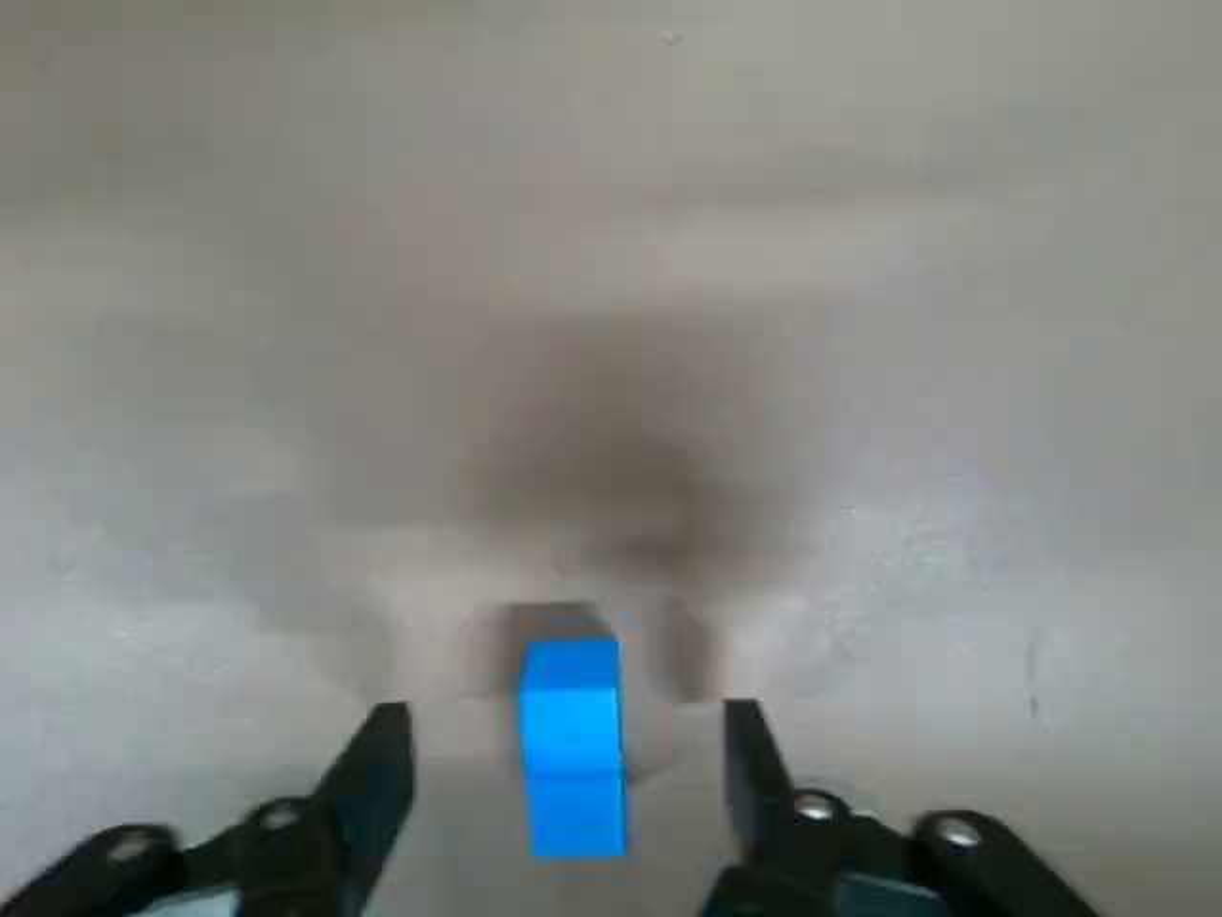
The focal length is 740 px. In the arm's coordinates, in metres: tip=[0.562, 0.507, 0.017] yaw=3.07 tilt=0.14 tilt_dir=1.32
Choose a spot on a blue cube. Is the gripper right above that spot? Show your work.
Blue cube: pixel (575, 755)
Where the gripper would land: (573, 720)
Offset right in the image ≈ 0.002 m
Offset up in the image ≈ 0.004 m
Image right, in the arm's axes = (cos(yaw), sin(yaw)) = (cos(3.07), sin(3.07)) = (-0.997, 0.072)
Image up, in the arm's axes = (-sin(yaw), cos(yaw)) = (-0.072, -0.997)
Move = offset right × image right + offset up × image up = 0.002 × (-0.997, 0.072) + 0.004 × (-0.072, -0.997) = (-0.002, -0.004) m
New position = tip + move = (0.562, 0.507) + (-0.002, -0.004) = (0.560, 0.503) m
Length of the move = √((-0.002)² + (-0.004)²) = 0.004 m
Lined up (within 0.02 m)? 0.004 < 0.02, so yes
